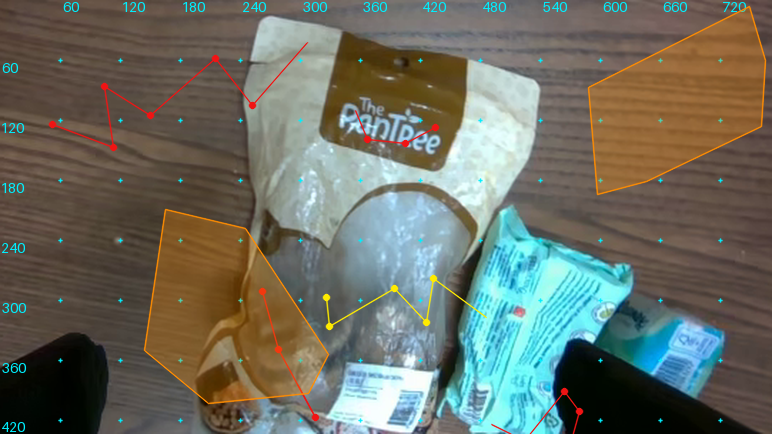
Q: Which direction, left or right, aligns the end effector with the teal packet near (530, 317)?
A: Going by the photo, right.
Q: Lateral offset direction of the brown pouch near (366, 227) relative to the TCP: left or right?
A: Right!
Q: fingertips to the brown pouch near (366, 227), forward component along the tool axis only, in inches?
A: Roughly 5.3 in ahead of the tips.
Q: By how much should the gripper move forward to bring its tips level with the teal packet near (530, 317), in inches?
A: Looks like 4.6 in.
